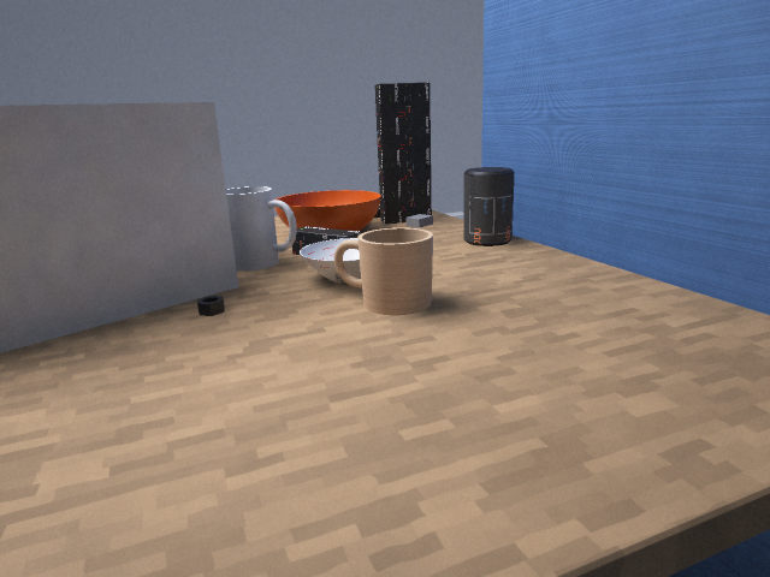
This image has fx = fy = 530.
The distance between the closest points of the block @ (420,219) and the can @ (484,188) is 12 cm.
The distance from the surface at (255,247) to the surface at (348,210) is 18 cm.
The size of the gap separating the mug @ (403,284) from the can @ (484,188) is 23 cm.
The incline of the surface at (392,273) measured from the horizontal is 88 deg.
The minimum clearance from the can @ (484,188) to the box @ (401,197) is 16 cm.
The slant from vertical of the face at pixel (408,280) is 2 deg.
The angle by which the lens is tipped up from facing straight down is 72 deg.
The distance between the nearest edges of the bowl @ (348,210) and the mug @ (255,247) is 7 cm.
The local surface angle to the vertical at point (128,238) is 0 deg.
